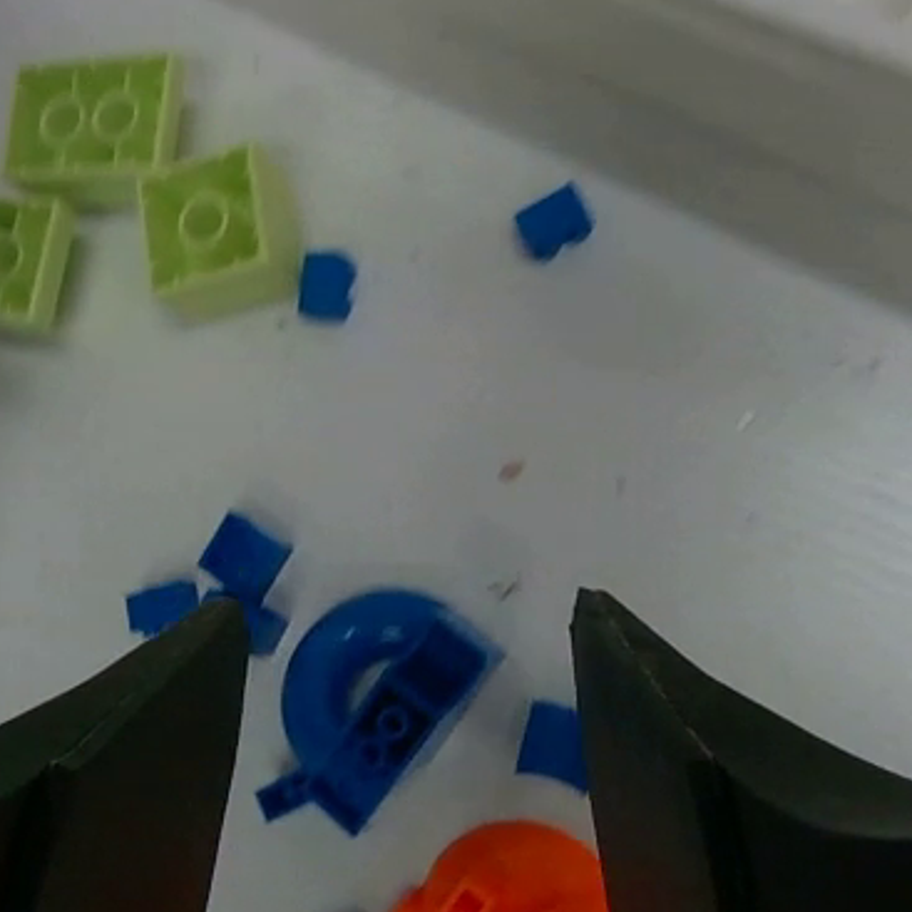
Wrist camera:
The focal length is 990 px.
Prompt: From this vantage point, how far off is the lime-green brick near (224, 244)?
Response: About 230 mm

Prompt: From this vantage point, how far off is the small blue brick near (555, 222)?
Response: About 221 mm

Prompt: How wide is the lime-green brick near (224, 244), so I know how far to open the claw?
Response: About 36 mm

